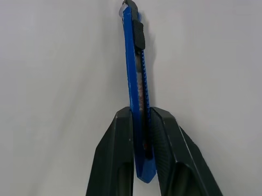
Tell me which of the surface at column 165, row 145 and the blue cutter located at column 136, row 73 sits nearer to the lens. The surface at column 165, row 145.
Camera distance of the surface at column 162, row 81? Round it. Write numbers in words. Four inches.
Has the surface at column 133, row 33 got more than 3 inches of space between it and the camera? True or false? True.
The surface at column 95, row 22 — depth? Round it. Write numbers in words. Five inches.
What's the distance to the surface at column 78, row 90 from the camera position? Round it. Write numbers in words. Four inches.
